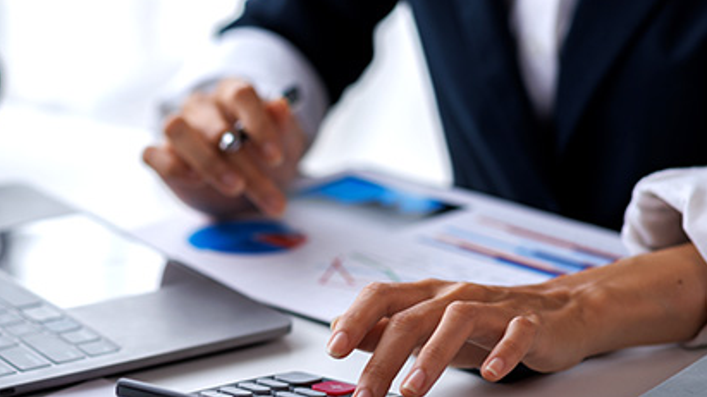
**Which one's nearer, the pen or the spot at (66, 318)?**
the spot at (66, 318)

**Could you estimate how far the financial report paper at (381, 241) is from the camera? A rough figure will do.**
117 cm

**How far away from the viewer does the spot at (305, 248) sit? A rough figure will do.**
117 cm

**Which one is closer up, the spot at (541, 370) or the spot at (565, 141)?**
the spot at (541, 370)

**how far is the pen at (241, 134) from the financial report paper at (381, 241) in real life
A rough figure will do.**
12 cm

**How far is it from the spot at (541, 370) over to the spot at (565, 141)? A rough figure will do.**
38 cm

